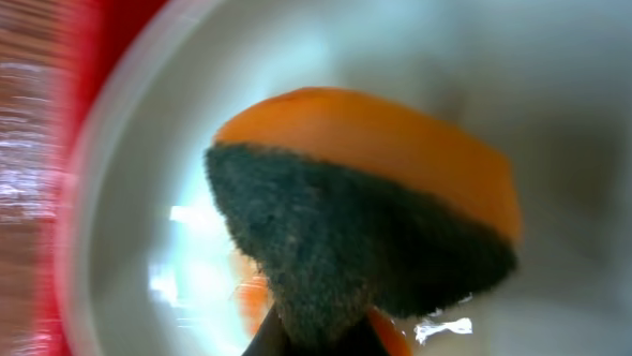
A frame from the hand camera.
[request] Depth to the spot at 355,328, please. A rough figure will do.
[reply] 7 centimetres
[request] what depth is the spot at 79,325 at
A rough figure will do.
[reply] 10 centimetres
[request] Check whether the spot at 212,284 lies at a greater depth than the spot at 257,65.
[reply] Yes
